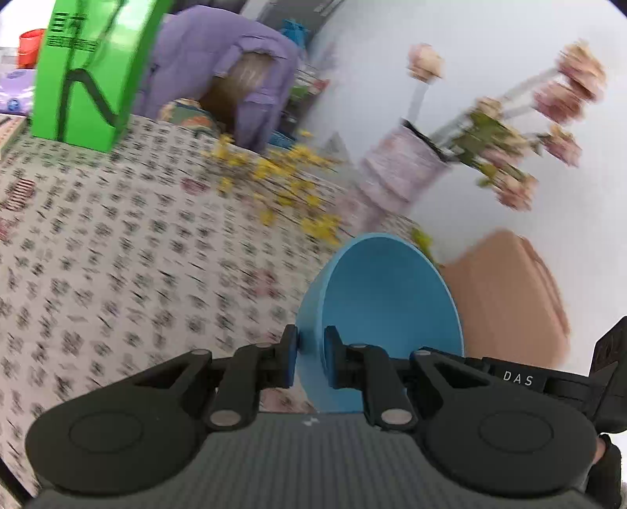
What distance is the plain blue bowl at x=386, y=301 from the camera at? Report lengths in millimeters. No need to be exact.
221 millimeters.

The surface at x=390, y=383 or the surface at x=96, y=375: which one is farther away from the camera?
The surface at x=96, y=375.

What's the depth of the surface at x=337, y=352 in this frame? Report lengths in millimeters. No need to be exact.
105 millimeters.

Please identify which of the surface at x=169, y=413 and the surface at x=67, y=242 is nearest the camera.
The surface at x=169, y=413.

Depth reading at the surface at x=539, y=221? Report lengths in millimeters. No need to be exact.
546 millimeters.

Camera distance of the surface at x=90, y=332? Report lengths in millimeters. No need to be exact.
231 millimeters.

